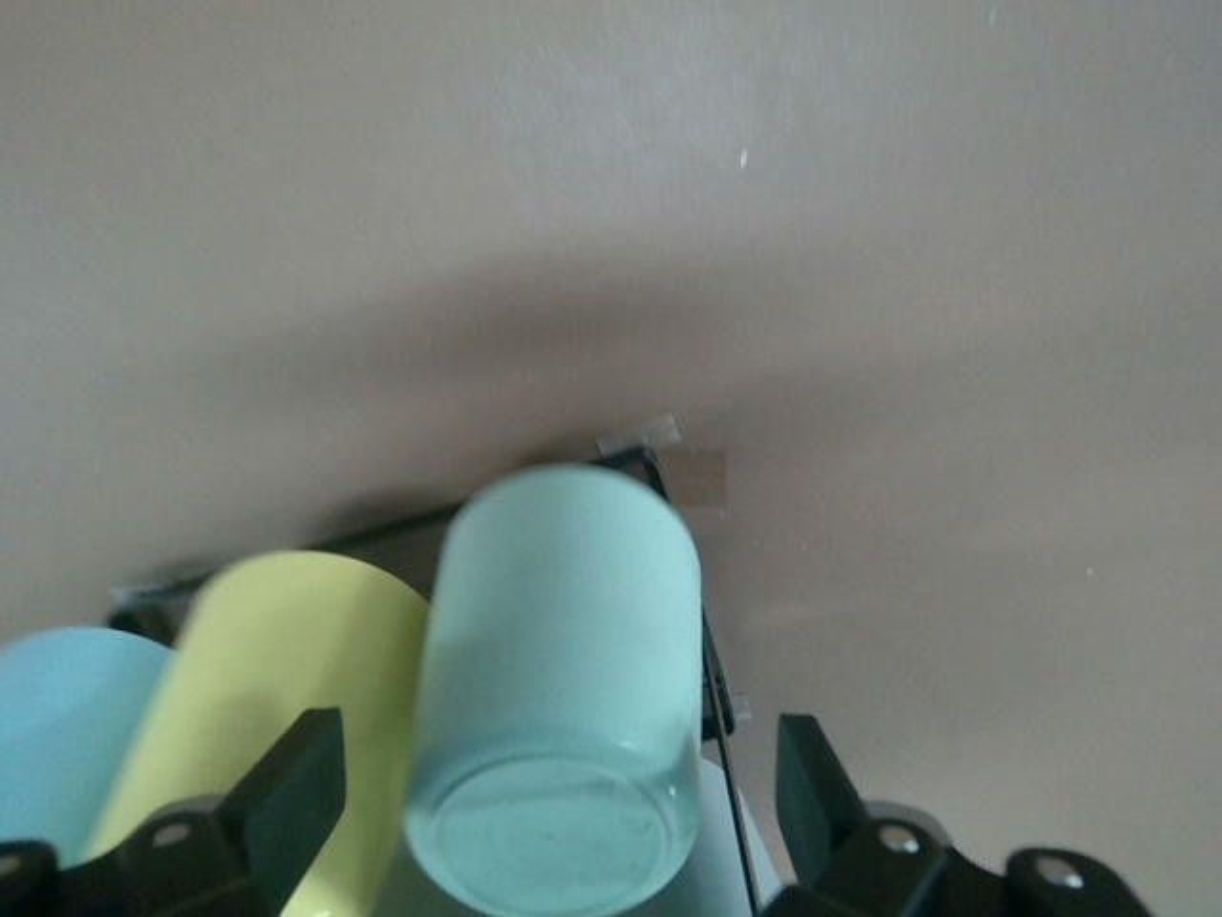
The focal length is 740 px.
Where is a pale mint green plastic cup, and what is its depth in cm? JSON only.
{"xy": [554, 688], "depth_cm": 14.9}
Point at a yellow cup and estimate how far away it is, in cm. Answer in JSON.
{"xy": [268, 707], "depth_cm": 17.4}
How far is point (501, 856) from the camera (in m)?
0.15
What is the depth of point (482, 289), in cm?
26.3
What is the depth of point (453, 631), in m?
0.17
